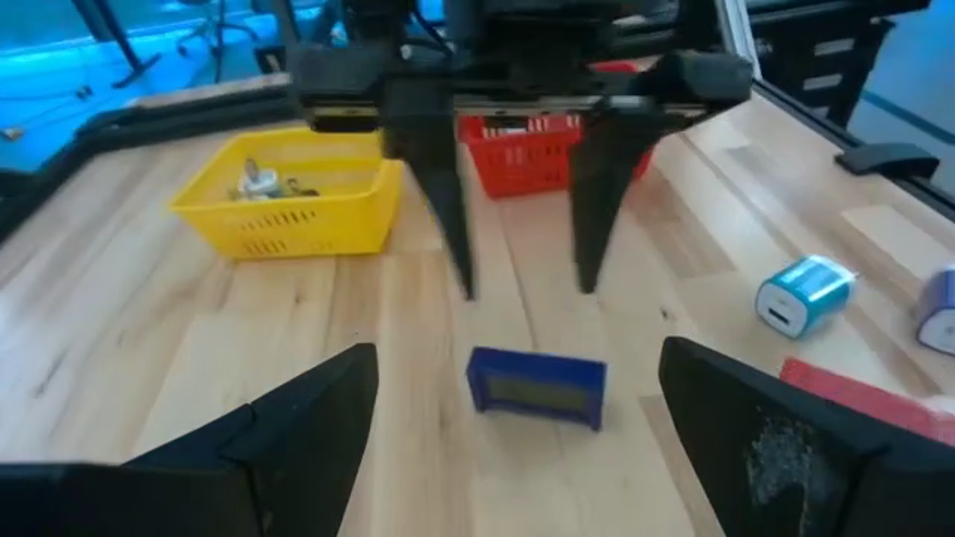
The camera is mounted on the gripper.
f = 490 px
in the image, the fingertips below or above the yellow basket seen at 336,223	below
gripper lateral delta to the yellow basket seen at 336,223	left by 11 centimeters
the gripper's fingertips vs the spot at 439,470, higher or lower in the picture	higher
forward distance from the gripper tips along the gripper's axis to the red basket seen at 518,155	27 centimeters
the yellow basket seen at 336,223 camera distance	33 centimeters
